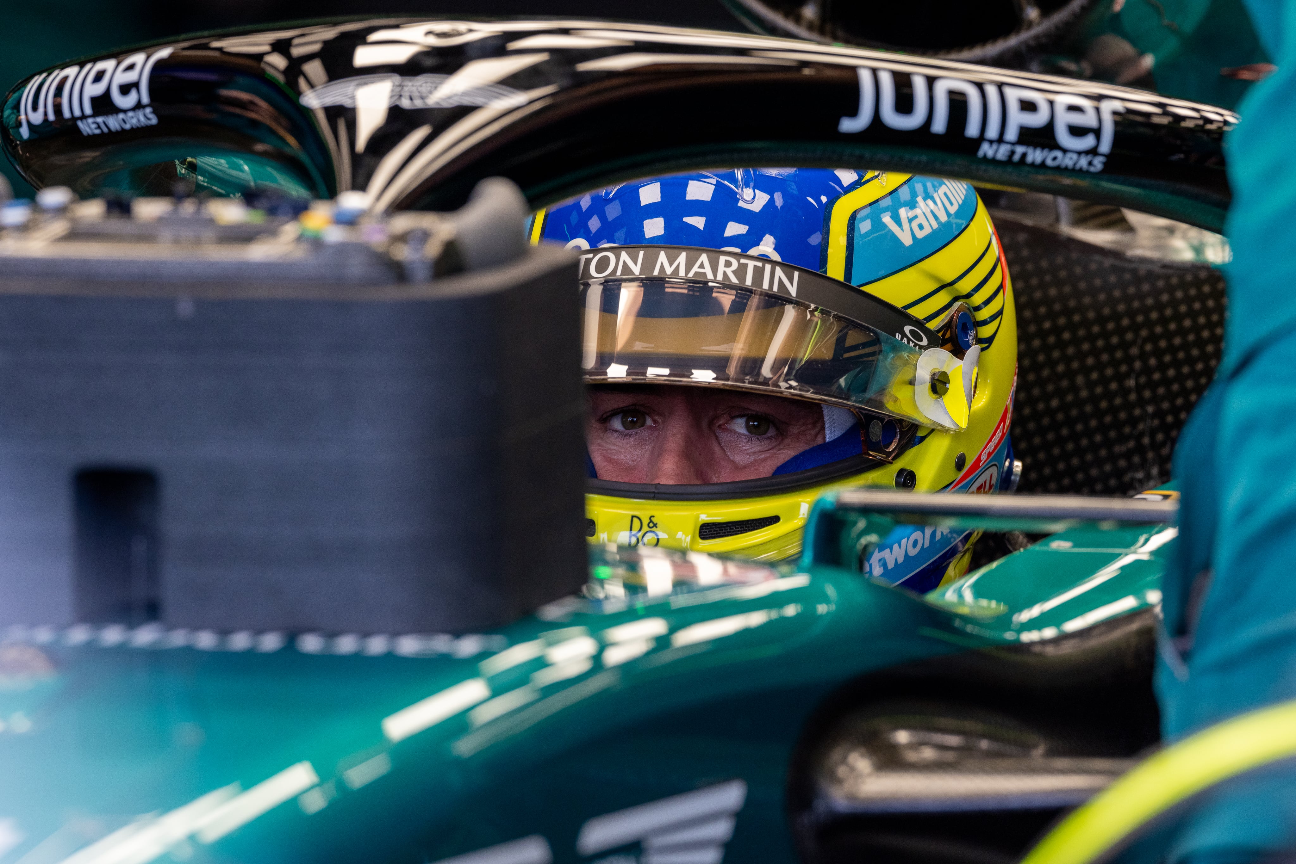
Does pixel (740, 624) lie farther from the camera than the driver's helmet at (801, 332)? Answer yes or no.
no
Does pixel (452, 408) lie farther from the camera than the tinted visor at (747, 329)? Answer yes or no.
no
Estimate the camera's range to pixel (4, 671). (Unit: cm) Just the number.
50.5
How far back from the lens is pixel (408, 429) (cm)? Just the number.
49.6
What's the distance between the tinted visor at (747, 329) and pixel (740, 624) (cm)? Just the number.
39.3
